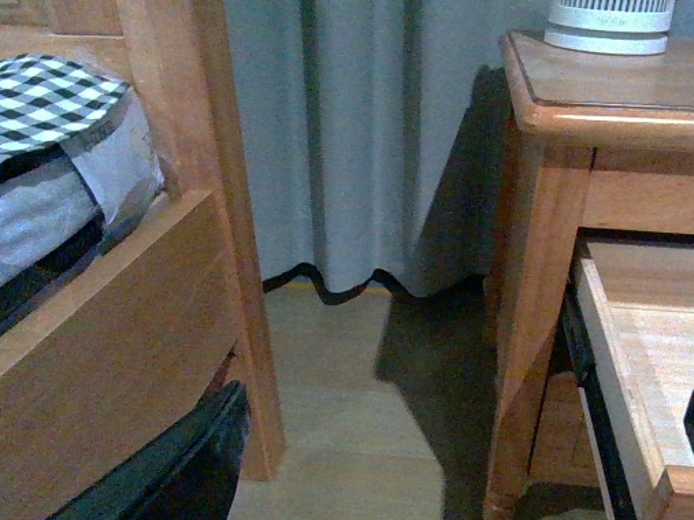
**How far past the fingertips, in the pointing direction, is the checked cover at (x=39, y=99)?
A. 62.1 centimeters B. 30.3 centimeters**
B

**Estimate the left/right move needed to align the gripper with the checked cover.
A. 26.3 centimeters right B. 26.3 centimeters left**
B

